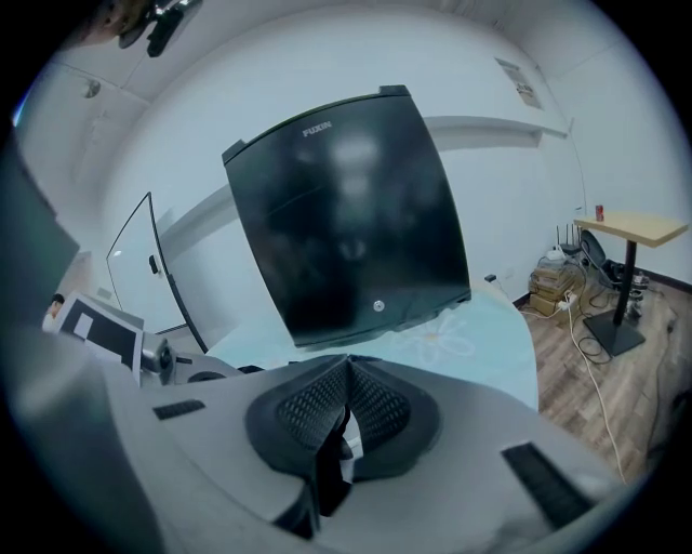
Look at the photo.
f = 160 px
<question>Check whether the camera can see a black mini fridge. (yes/no)</question>
<answer>Yes</answer>
